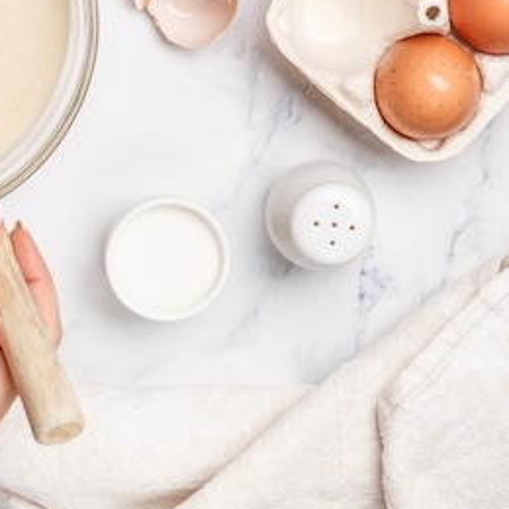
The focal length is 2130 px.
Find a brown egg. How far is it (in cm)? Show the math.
Pixel: (427, 87)
Endpoints: (374, 87), (480, 87)
Apparent span = 480 − 374 = 106 px
Physical span ≈ 4.7 cm
Depth = focal length × physical span / apparent span = 2130 × 4.7 / 106 = 94.4 cm
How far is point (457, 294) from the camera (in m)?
0.98
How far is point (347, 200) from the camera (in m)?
0.95
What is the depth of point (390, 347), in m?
0.98
